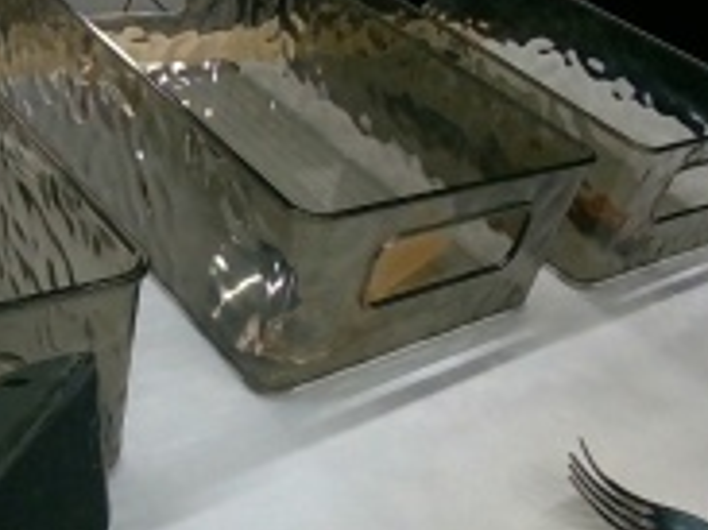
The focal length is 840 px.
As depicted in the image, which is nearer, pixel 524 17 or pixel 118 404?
pixel 118 404

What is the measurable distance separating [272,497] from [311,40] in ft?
0.952

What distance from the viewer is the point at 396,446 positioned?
290 mm

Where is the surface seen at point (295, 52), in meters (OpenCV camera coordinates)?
(-0.033, -0.119, 0.486)

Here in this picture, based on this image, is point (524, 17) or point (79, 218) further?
point (524, 17)

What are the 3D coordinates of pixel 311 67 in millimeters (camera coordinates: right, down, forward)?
(-24, -109, 478)

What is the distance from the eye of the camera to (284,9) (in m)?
0.487

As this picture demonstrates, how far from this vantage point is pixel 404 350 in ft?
1.100

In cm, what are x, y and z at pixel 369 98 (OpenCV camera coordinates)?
(0.8, -8.5, 44.2)

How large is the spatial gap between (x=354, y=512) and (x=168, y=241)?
12.5 centimetres

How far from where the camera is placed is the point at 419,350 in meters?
0.338

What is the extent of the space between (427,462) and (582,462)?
6.0 centimetres

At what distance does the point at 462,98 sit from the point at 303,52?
0.126 m

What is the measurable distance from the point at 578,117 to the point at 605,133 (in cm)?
1.6

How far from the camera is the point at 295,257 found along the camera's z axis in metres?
0.261

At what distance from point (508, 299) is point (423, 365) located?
5.9 centimetres

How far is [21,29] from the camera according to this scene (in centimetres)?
38.3

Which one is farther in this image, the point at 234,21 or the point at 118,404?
the point at 234,21

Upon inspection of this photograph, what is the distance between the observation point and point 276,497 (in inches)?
10.18

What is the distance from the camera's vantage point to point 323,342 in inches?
11.58

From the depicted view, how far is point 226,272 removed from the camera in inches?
11.46

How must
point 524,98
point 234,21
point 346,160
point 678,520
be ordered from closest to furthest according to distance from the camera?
point 678,520 < point 524,98 < point 346,160 < point 234,21

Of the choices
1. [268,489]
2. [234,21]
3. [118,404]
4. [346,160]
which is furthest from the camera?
[234,21]
